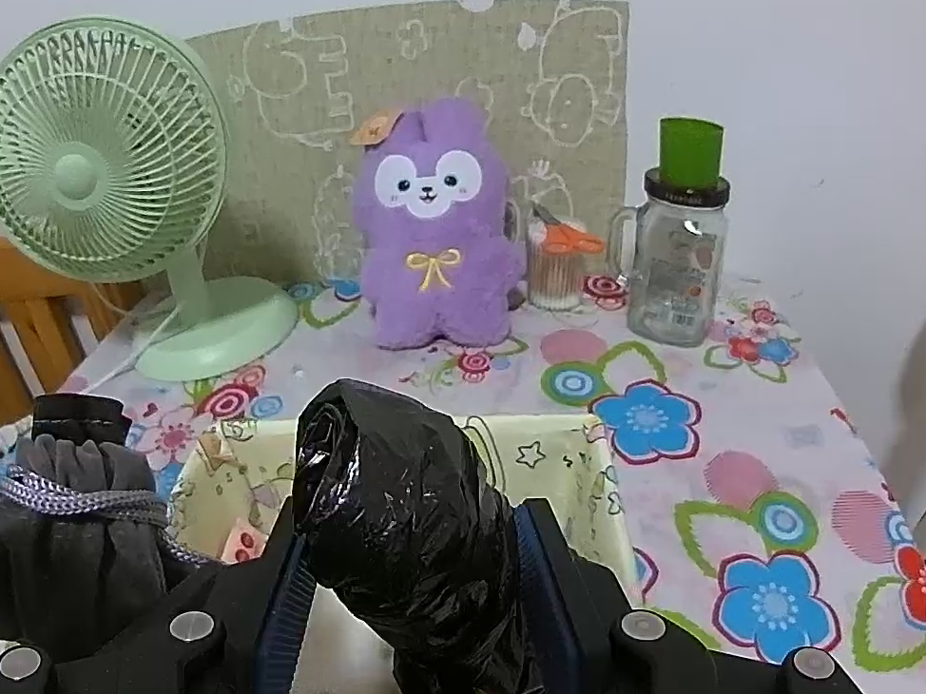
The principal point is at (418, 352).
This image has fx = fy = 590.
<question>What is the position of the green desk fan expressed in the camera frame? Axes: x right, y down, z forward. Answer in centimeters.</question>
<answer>(-21.6, -16.5, 33.4)</answer>
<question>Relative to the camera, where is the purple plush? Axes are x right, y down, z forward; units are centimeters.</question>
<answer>(2.3, -8.0, 47.0)</answer>
